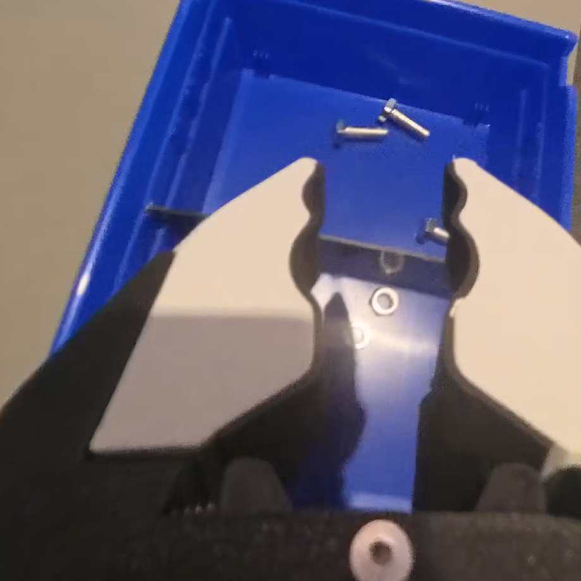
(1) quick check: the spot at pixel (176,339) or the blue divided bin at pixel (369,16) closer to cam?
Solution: spot at pixel (176,339)
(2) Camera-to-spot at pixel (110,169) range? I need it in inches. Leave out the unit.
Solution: 13.6
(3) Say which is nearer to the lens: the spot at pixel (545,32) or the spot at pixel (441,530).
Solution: spot at pixel (441,530)
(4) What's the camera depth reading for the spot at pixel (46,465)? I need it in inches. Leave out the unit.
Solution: 2.8
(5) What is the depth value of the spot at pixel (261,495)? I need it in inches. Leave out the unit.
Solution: 2.5
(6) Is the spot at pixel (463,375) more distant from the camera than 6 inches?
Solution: nope
